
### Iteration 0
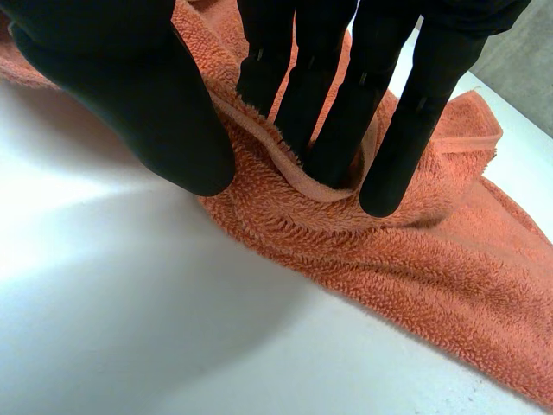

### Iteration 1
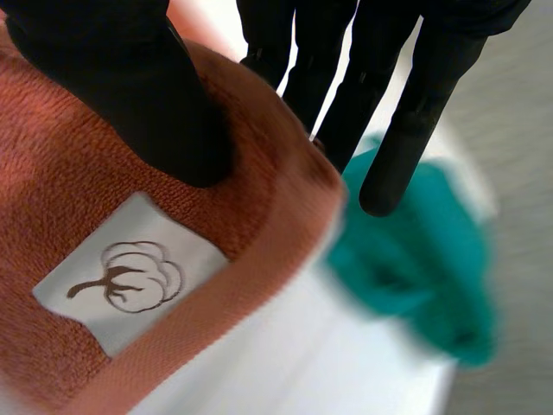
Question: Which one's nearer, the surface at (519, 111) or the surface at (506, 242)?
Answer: the surface at (519, 111)

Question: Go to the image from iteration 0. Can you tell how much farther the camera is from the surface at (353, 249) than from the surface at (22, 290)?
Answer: roughly 3.9 cm

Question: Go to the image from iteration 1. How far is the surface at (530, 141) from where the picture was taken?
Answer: roughly 52.7 cm

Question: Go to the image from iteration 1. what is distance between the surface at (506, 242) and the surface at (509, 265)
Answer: roughly 5.0 cm

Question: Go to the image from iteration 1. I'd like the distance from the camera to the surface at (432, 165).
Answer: roughly 34.6 cm

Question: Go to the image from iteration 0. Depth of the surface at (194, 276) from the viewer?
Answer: roughly 12.5 cm

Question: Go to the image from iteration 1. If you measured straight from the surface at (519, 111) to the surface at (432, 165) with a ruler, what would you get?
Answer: roughly 29.6 cm

